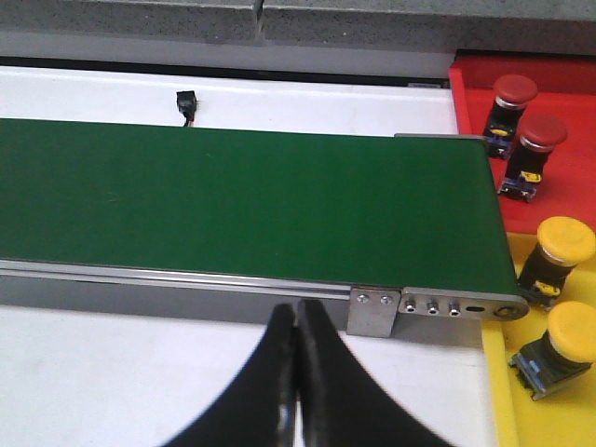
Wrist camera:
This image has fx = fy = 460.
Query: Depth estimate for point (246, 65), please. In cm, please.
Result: 56.7
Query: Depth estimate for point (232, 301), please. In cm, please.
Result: 33.7
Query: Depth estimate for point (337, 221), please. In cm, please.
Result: 34.0
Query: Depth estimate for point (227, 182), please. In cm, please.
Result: 36.7
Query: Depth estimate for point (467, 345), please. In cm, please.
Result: 34.7
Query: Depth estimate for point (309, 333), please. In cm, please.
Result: 9.4
